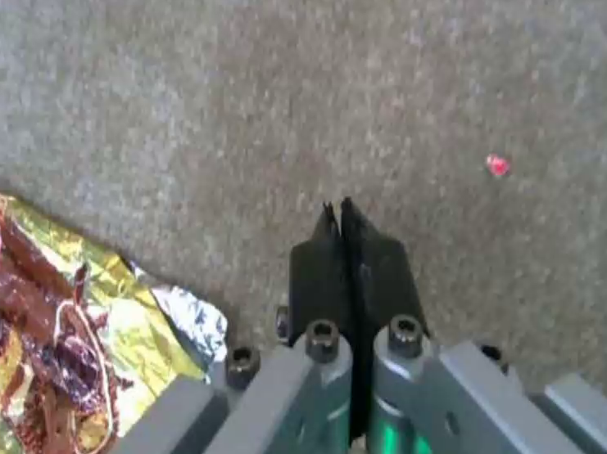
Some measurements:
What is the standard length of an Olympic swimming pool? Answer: An Olympic swimming pool is 50 metres long.
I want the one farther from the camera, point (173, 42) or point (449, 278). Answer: point (173, 42)
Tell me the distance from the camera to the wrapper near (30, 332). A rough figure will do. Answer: 6 inches
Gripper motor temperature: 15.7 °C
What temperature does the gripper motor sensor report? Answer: The gripper motor sensor reports a temperature of 15.7 °C.
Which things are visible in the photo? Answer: The photo shows a crumpled, shiny wrapper, a tiny red or pink piece and the gripper, all above or on a grey-brown surface.
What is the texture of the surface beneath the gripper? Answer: The surface has a fine, speckled texture.
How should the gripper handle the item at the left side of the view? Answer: It should pinch a raised fold gently, as the thin, crinkled material could tear.
